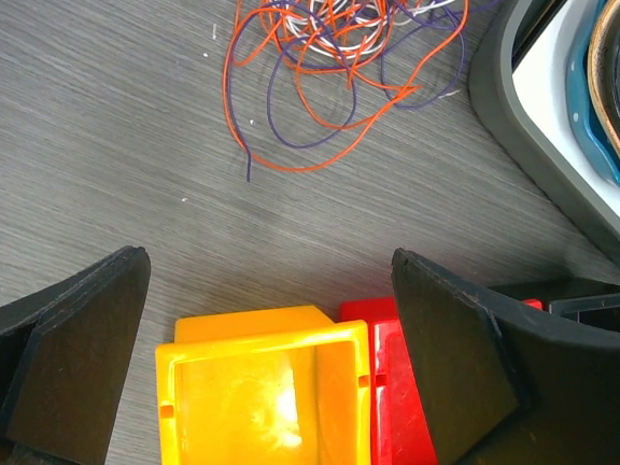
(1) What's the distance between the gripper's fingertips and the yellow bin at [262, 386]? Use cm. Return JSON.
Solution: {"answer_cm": 19.3}
